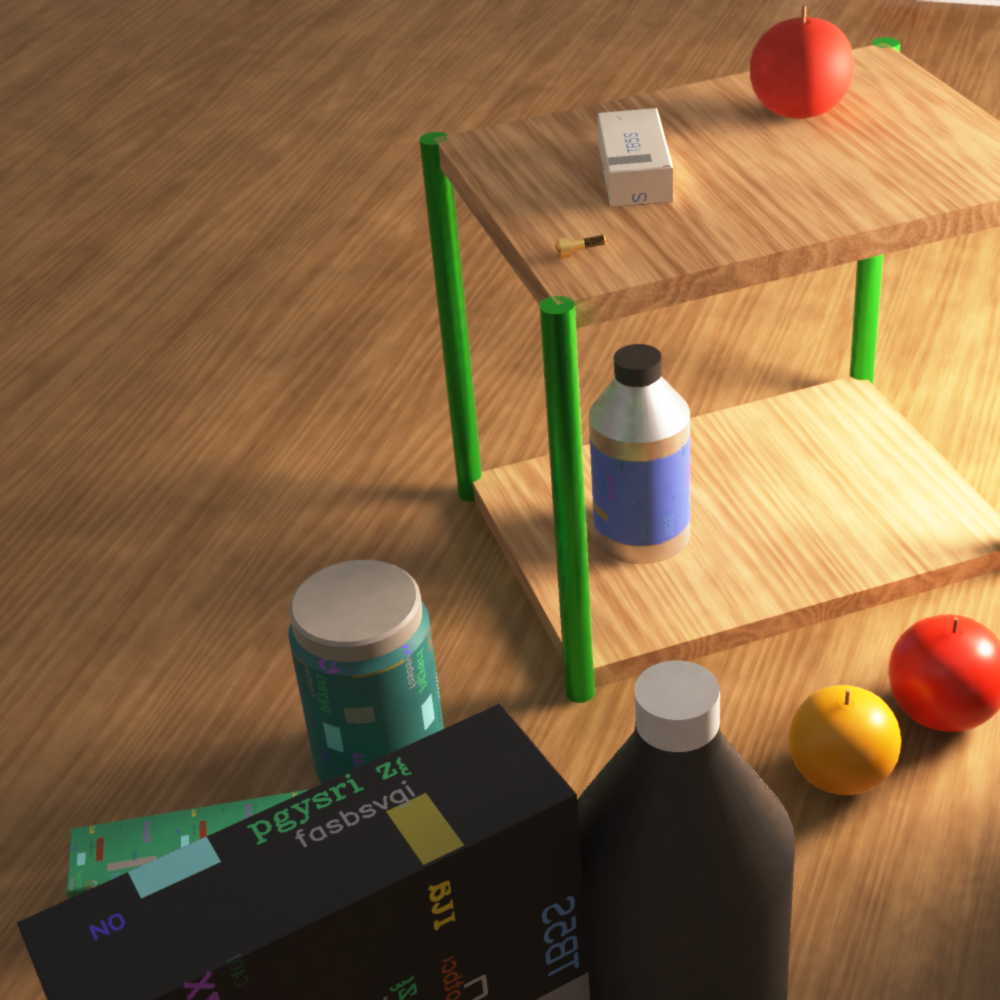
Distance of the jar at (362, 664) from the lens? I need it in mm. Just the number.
896
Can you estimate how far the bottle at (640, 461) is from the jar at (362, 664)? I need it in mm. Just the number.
248
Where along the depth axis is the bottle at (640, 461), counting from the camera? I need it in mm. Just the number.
1044
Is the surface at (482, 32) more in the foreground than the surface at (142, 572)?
Nope
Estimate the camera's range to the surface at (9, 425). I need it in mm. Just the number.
1315
